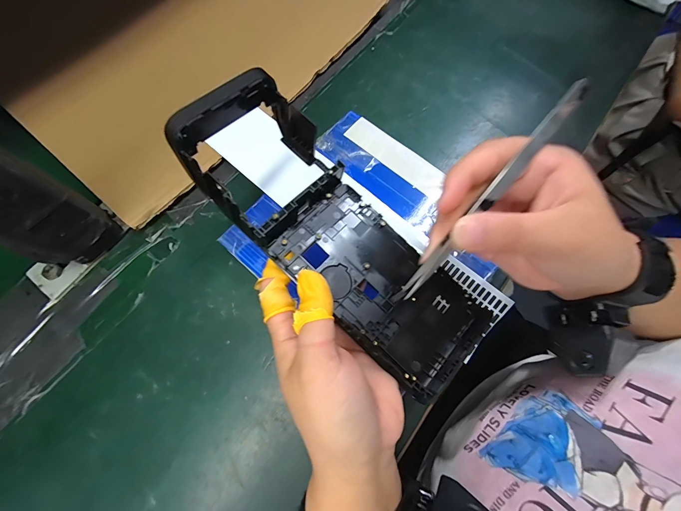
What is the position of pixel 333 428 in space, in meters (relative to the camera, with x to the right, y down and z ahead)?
(-0.003, 0.081, 0.141)

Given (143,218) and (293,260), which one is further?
(143,218)

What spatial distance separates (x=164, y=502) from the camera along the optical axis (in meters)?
0.217

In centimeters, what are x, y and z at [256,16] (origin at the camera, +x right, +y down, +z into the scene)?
(-11.1, -31.4, 39.9)

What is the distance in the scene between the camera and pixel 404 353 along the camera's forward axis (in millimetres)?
186

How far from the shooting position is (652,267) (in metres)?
0.172

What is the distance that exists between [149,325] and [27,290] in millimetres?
117

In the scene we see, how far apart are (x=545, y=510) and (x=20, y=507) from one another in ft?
1.144

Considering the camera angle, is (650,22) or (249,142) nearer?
(249,142)

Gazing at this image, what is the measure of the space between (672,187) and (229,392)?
72.2cm

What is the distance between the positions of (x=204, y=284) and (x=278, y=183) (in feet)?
0.368

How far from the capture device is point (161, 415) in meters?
0.238

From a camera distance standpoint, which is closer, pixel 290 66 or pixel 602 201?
pixel 602 201

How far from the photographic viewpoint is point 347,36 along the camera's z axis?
1.160ft

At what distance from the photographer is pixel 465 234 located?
0.483ft

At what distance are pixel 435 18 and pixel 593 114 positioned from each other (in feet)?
0.700

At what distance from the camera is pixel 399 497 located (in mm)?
169

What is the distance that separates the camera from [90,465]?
0.747 ft

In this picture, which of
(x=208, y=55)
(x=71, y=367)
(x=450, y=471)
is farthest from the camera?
(x=208, y=55)

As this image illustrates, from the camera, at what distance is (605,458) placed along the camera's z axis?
0.176 metres

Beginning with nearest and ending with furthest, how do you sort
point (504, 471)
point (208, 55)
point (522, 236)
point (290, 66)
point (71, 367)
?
point (522, 236), point (504, 471), point (71, 367), point (290, 66), point (208, 55)

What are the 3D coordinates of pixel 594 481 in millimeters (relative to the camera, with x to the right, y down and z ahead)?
(142, 126, 169)

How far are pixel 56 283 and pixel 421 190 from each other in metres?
0.339
